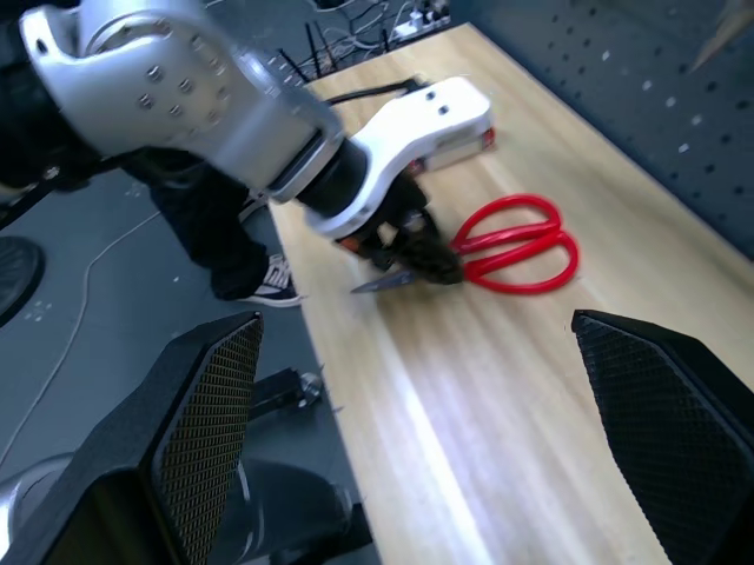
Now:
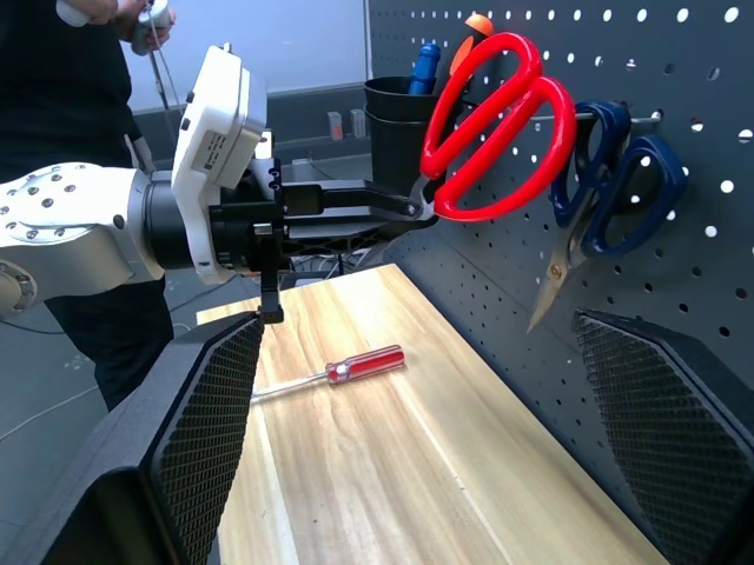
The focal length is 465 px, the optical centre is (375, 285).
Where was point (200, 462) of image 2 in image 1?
on the gripper
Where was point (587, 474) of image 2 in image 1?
[739, 255]
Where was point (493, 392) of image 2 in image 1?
[611, 167]
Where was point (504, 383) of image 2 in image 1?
[624, 156]
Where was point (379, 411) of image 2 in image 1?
[471, 199]
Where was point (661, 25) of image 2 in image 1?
out of view
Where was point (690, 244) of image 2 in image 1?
out of view
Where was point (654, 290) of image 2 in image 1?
out of view
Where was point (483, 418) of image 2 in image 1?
[600, 198]
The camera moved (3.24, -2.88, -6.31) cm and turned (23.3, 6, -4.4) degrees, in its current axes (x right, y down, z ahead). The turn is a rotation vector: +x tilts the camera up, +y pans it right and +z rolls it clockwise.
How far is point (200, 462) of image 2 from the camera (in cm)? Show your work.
Same point in image 1: it moves with the camera, so can't triangulate
Estimated depth ≈ 7.0 cm
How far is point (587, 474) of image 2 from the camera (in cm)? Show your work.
Same point in image 1: (739, 255)
Lens distortion: small
Corrected for the turn = (739, 255) rotated by (-23.3, -6, 4.4) degrees = (681, 473)
Parallax in x = 681 - 587 = 94 px
Pixels from centre = 681 - 375 = 306 px
Depth = (focal length × move right - pixels from centre × move ahead) / parallax = (465 × 3.24 - 306 × (-6.31)) / 94 = (1506.6 - (-1930.86)) / 94 = 3437.46 / 94 = 36.6 cm
